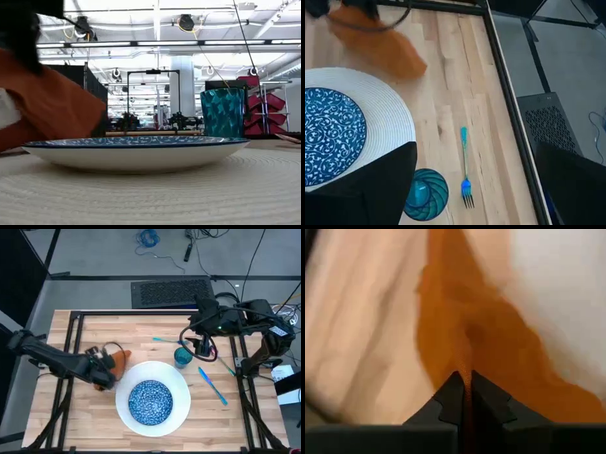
1. the depth at the point at (326, 356)?
roughly 0.329 metres
2. From the camera, how far is the point at (534, 359)?
roughly 0.227 metres
3. Tell me which of the point at (491, 332) and the point at (338, 417) sits nearer to the lens.
the point at (491, 332)
4. Can you tell me which is farther away, the point at (547, 260) or the point at (365, 399)?
the point at (365, 399)
5. is the point at (543, 281) further away than 0.099 metres from cam
(Y/N)
Y
6. Tell me the distance between the point at (547, 260) and the point at (543, 281).
roughly 0.022 metres
7. What's the length of the vector from the point at (365, 399) to the point at (338, 417)?
roughly 0.063 metres
